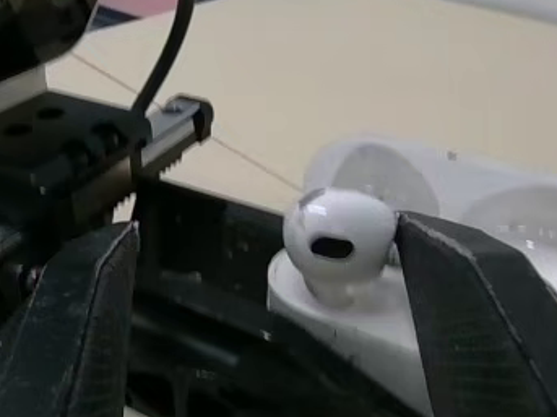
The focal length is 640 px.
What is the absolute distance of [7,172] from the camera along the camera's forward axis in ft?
0.37

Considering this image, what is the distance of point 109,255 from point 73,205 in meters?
0.04

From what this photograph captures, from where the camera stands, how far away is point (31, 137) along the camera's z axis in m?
0.12

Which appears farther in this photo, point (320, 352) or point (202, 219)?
point (202, 219)

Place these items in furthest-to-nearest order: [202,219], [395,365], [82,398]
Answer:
[202,219]
[395,365]
[82,398]

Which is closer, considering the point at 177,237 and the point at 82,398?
the point at 82,398

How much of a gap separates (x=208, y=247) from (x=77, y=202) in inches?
1.35

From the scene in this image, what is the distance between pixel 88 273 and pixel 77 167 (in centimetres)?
4.7

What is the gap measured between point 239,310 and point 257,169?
31.3 cm

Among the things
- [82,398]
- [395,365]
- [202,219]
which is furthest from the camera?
[202,219]

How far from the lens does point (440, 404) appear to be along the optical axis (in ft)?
0.30

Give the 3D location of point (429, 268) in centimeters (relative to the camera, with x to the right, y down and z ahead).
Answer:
(2.2, 0.9, 9.5)

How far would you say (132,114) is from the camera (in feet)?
0.45

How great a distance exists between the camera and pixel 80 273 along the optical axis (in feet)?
0.26

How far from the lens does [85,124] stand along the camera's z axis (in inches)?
5.14

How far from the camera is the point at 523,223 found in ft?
0.40

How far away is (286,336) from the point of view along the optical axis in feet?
0.34

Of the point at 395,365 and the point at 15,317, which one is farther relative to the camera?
the point at 395,365

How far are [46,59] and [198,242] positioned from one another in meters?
0.05

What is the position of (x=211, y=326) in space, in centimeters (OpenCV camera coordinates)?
(-1.2, 2.0, 10.8)

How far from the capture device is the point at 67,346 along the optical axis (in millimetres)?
65

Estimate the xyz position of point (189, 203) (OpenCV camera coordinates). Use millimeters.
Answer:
(-21, -1, 144)
